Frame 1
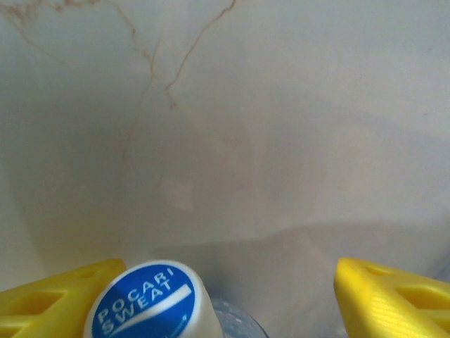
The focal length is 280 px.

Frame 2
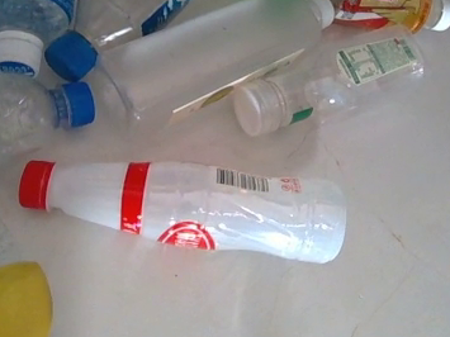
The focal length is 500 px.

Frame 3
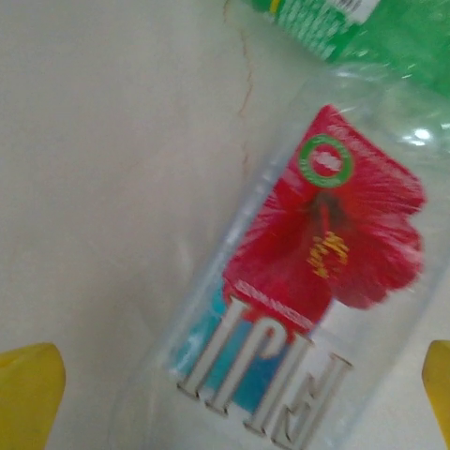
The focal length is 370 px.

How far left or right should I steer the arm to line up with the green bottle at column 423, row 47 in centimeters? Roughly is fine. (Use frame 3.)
Right 5 cm.
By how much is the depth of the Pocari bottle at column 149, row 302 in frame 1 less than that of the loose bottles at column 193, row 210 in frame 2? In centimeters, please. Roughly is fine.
24 cm.
